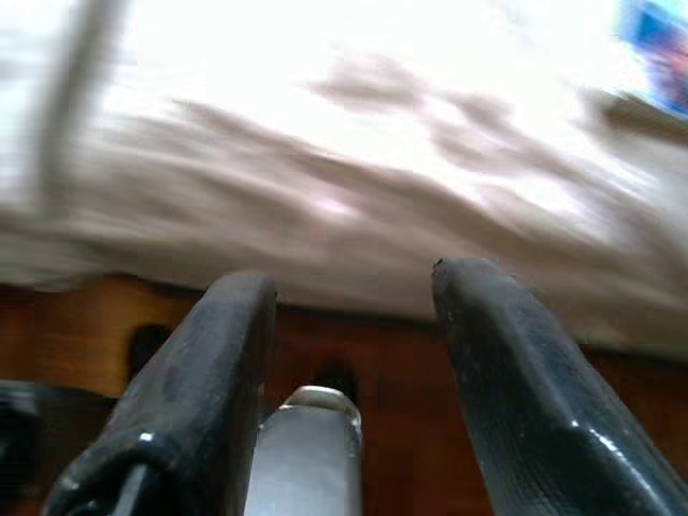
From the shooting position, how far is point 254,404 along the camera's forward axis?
0.238 ft

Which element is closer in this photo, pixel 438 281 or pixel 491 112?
pixel 438 281

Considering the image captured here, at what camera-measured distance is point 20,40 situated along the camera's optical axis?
280 mm

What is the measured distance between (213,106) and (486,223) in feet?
0.655

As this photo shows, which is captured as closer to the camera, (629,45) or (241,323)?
(241,323)

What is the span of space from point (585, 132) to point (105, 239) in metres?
0.348

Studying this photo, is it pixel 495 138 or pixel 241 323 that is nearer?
pixel 241 323

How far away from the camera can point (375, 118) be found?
282mm

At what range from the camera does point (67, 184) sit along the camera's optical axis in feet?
0.961

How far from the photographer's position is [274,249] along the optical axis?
12.72 inches

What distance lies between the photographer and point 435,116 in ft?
0.926

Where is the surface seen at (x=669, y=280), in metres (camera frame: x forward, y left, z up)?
(0.313, -0.243, -0.019)

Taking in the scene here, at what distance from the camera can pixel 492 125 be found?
0.282 meters

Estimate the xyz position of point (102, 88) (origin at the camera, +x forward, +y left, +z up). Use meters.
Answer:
(0.281, 0.155, 0.108)

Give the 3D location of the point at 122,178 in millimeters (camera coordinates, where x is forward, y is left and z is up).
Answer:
(291, 148, 51)

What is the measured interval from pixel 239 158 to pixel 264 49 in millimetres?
74

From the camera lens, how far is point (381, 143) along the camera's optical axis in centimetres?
28.2

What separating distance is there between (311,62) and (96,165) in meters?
0.159

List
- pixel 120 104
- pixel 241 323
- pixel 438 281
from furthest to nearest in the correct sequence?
pixel 120 104 → pixel 438 281 → pixel 241 323

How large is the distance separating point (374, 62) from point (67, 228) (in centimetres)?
25.0

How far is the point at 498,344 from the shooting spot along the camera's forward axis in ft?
0.221

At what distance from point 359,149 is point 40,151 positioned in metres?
0.211

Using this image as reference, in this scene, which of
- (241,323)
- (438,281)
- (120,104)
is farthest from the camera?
(120,104)
